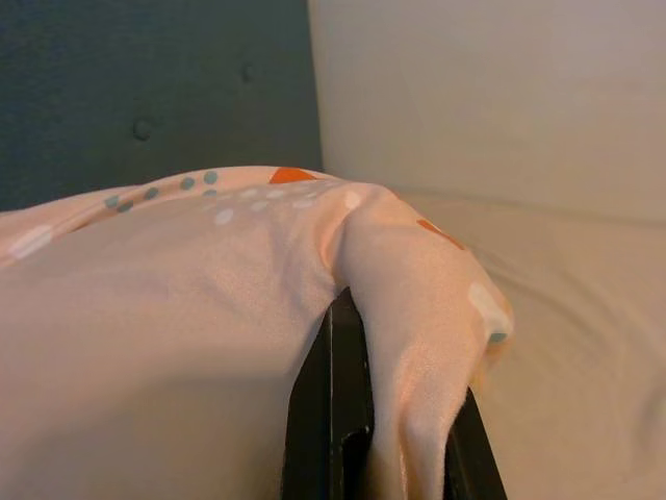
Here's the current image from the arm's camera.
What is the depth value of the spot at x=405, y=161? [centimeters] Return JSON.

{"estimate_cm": 86.3}

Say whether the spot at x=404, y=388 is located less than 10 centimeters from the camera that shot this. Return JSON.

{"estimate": true}

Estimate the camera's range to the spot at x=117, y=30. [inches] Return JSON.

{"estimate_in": 17.0}

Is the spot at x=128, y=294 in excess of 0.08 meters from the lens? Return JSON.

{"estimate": true}

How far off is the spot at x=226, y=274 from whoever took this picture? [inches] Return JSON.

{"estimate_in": 4.6}

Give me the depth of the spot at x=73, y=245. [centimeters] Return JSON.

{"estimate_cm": 14.1}

